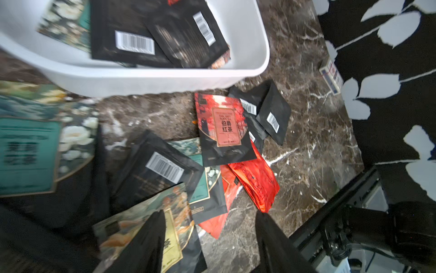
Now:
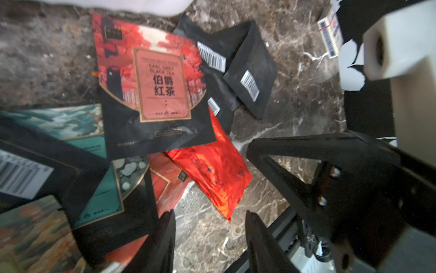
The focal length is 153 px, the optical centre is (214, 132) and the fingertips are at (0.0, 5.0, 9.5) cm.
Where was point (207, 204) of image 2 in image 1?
[250, 203]
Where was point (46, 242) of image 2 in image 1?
[180, 207]
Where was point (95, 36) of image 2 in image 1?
[195, 103]
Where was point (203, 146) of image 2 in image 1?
[248, 161]
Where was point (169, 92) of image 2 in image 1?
[229, 130]
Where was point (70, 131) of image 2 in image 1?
[188, 151]
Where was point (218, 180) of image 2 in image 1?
[258, 185]
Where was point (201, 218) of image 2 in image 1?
[247, 212]
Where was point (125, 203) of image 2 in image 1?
[210, 193]
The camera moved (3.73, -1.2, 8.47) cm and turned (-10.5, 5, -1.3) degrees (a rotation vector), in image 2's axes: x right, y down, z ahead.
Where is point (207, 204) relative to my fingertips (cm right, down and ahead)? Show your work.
Match in image 1: (250, 203)
Lens distortion: small
Corrected for the turn = (250, 203) rotated by (10.5, -5, 1.3) degrees = (233, 171)
Parallax in y = 171 - 204 = -33 px
Pixels from centre = 171 - 132 = 39 px
Depth = (focal length · move down - pixels from centre · move ahead) / parallax = (153 · (-1.2) - 39 · 8.47) / (-33) = (-183.6 - 330.33) / (-33) = -513.93 / (-33) = 15.6 cm
Right of the camera ≈ -0.7 cm
Down from the camera ≈ 6.9 cm
Offset = (right, down, depth) - fingertips = (-0.7, 6.9, 15.6) - (0.0, 5.0, 9.5) = (-0.7, 1.9, 6.1) cm
Between the fingers? no
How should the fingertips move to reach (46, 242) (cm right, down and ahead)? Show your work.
Match in image 1: (180, 207)
Lens distortion: small
Corrected for the turn = (180, 207) rotated by (10.5, -5, 1.3) degrees = (167, 175)
Parallax in x = 167 - 46 = 121 px
Pixels from centre = 167 - 214 = -47 px
Depth = (focal length · move right - pixels from centre · move ahead) / parallax = (153 · 3.73 - (-47) · 8.47) / 121 = (570.69 - (-398.09)) / 121 = 968.78 / 121 = 8.0 cm
Right of the camera ≈ -8.8 cm
Down from the camera ≈ 5.4 cm
Offset = (right, down, depth) - fingertips = (-8.8, 5.4, 8.0) - (0.0, 5.0, 9.5) = (-8.8, 0.4, -1.5) cm
Between the fingers? no
